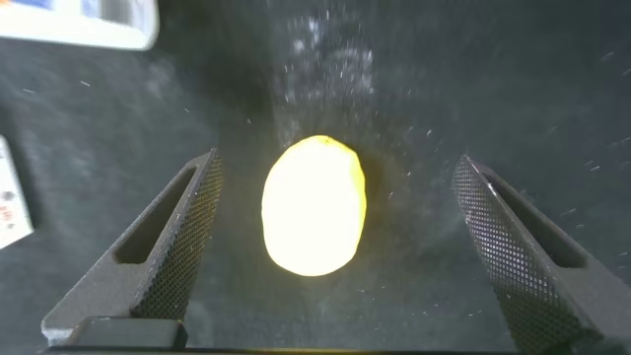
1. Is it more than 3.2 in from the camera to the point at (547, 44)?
Yes.
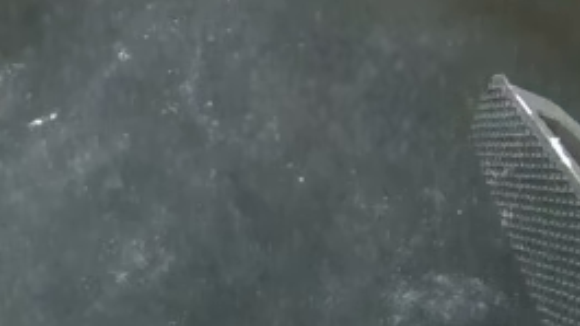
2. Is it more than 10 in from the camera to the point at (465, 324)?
No.
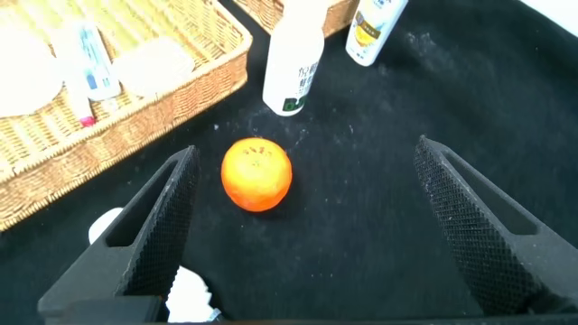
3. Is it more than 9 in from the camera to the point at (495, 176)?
Yes.
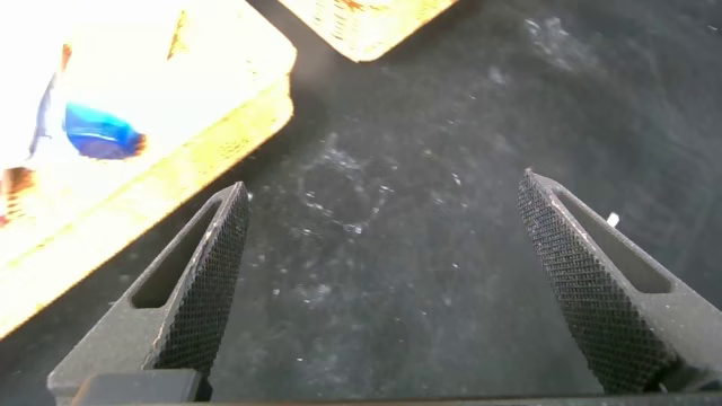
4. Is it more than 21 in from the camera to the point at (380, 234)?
No.
